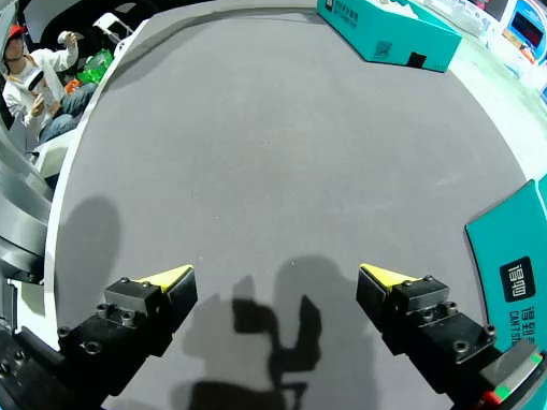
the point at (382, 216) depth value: 259 millimetres
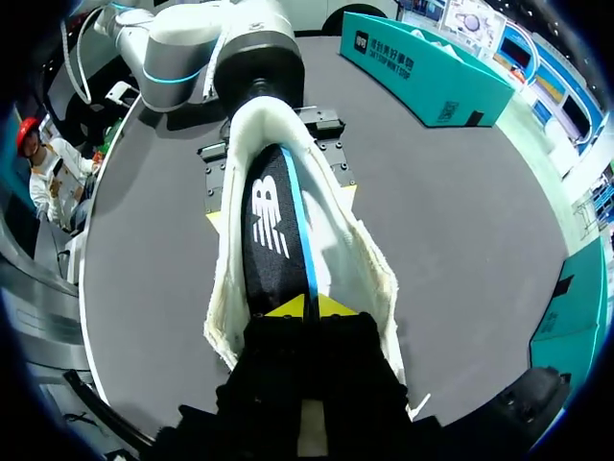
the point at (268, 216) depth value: 123 millimetres
